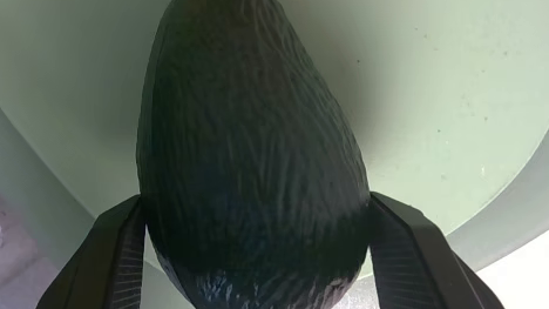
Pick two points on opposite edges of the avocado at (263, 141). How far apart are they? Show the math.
True size: about 5.1 cm
Endpoints: (142, 195), (339, 108)
Size in the image = sqrt((339 - 142)^2 + (195 - 108)^2) = 215 px
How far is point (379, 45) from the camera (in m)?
0.144
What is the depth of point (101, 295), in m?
0.085
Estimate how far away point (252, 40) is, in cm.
10.1
